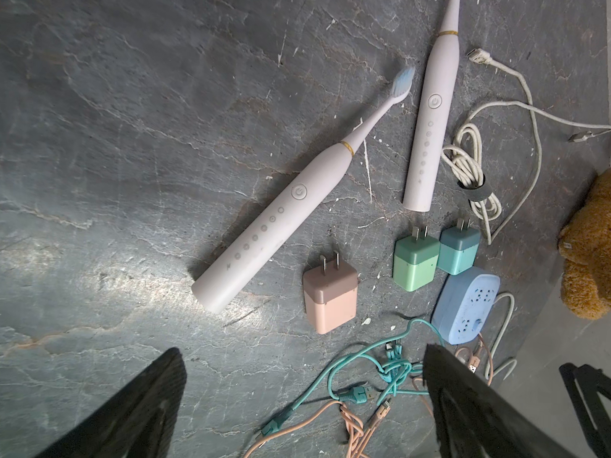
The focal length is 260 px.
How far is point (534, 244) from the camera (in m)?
0.47
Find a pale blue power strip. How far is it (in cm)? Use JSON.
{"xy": [468, 294], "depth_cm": 32.0}
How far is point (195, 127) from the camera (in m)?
0.15
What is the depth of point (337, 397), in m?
0.28
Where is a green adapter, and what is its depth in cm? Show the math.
Position in the image: (417, 250)
Endpoints: (414, 290), (418, 228)
Size in the image = sqrt((418 - 414)**2 + (290 - 228)**2) = 62 px
Actual size ~ 5.9 cm
Distance from the camera = focal length * actual size / size in the image = 260 * 5.9 / 62 = 24.7 cm
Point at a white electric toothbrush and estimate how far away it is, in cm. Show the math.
Position in the image: (254, 247)
Endpoints: (201, 303), (410, 86)
Size in the image = sqrt((410 - 201)**2 + (303 - 86)**2) = 301 px
Actual size ~ 20.4 cm
Distance from the camera = focal length * actual size / size in the image = 260 * 20.4 / 301 = 17.6 cm
